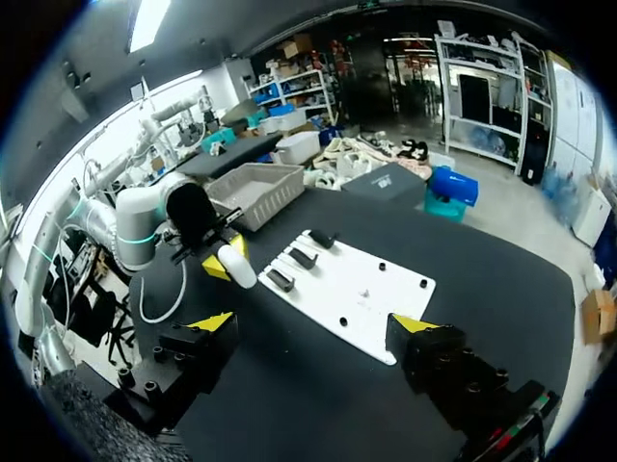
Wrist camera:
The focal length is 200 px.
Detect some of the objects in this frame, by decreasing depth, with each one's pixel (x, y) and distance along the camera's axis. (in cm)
white plastic bin: [295, 118], 239.7 cm
blue plastic bin: [283, 110], 238.1 cm
teal plastic bin: [227, 136], 180.6 cm
white plastic bin: [297, 148], 169.4 cm
blue plastic bin: [444, 182], 105.1 cm
teal plastic bin: [454, 210], 102.1 cm
gray plastic crate: [261, 191], 70.6 cm
white plastic board: [352, 293], 32.3 cm

